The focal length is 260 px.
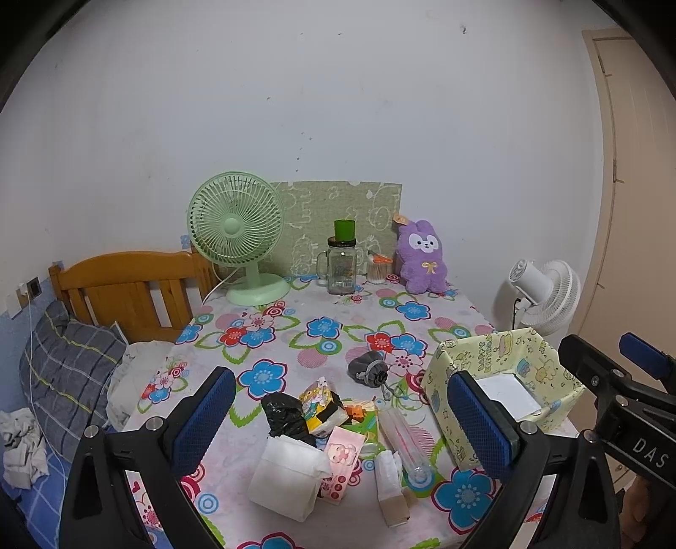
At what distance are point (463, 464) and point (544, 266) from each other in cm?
84.3

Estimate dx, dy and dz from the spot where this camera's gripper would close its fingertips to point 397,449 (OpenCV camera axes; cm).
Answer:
(6.6, 14.5, 12.9)

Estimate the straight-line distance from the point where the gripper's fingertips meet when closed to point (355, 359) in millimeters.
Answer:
287

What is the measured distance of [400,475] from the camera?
23.1 cm

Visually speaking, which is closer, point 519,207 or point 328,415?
point 328,415

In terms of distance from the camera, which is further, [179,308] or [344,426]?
[179,308]

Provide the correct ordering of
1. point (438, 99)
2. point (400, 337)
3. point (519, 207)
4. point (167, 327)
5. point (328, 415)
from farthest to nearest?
point (167, 327) > point (519, 207) > point (438, 99) > point (400, 337) > point (328, 415)

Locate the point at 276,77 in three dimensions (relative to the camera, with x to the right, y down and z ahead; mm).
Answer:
(-182, -612, 521)

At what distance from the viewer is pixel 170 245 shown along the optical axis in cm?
70.2

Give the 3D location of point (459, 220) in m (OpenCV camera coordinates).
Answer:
(0.385, -0.243, 0.756)

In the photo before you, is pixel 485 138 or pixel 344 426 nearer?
pixel 344 426

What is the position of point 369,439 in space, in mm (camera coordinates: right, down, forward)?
(35, 171, 275)

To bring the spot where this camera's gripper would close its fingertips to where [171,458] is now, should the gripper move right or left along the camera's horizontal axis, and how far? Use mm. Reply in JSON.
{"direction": "left", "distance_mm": 51}

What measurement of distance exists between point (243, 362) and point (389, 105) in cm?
74.7

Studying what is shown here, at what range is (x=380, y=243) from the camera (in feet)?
2.541

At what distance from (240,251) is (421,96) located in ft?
2.197

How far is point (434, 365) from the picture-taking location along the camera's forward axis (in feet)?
1.081

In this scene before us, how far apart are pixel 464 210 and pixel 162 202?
96.7 cm

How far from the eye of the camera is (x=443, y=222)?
757 millimetres

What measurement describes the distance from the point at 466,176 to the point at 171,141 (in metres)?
0.924

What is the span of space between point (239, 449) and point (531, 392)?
451mm

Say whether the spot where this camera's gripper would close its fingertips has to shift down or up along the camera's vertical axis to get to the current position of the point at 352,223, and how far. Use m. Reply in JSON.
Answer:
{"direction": "up", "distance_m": 0.210}

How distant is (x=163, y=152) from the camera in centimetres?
56.9

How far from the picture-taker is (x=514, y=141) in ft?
2.075

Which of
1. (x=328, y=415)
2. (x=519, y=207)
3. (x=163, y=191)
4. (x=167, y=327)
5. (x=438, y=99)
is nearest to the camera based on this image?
(x=328, y=415)

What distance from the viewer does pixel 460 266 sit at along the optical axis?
2.713 ft

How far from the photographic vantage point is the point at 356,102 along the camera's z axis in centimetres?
58.0
